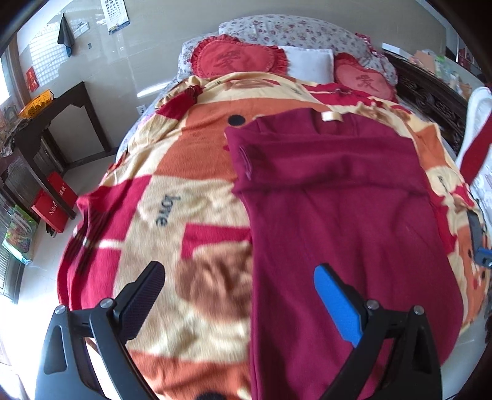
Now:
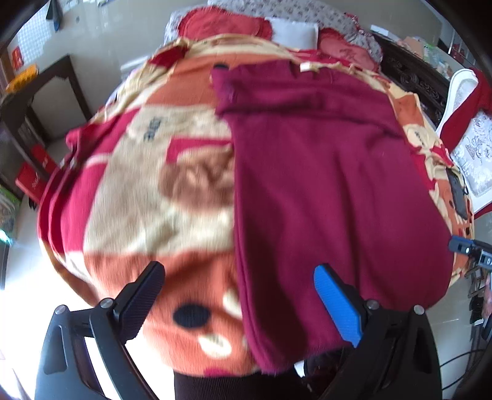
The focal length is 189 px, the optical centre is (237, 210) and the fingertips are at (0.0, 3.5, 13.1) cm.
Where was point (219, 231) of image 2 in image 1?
[236, 344]
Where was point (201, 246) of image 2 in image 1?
[219, 358]
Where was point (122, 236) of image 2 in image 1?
[145, 336]
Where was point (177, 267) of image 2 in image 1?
[199, 373]
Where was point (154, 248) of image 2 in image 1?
[176, 352]
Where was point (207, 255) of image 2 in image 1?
[225, 366]
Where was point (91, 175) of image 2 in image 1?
[105, 263]
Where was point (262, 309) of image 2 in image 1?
out of view
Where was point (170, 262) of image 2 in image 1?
[192, 369]
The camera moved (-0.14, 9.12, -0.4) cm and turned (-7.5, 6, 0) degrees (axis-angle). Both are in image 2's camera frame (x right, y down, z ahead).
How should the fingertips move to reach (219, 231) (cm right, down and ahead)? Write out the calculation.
Match in image 1: (236, 344)
Lens distortion: too large to triangulate
Depth ≈ 17.0 cm
Right of the camera = (x - centre x) · depth / focal length = (219 - 237) · 17.0 / 189 = -1.6 cm
Down from the camera = (y - centre y) · depth / focal length = (231 - 210) · 17.0 / 189 = 1.9 cm
Offset = (right, down, depth) - fingertips = (-1.6, 1.9, 17.0) - (0.0, 3.5, 13.1) = (-1.6, -1.6, 3.9) cm
Is that point where the fingertips would close? no
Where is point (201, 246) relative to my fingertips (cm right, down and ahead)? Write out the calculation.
Match in image 1: (219, 358)
Lens distortion: too large to triangulate
Depth ≈ 15.8 cm
Right of the camera = (x - centre x) · depth / focal length = (201 - 237) · 15.8 / 189 = -3.0 cm
Down from the camera = (y - centre y) · depth / focal length = (246 - 210) · 15.8 / 189 = 3.0 cm
Offset = (right, down, depth) - fingertips = (-3.0, 3.0, 15.8) - (0.0, 3.5, 13.1) = (-3.0, -0.5, 2.7) cm
Is that point where the fingertips would close? no
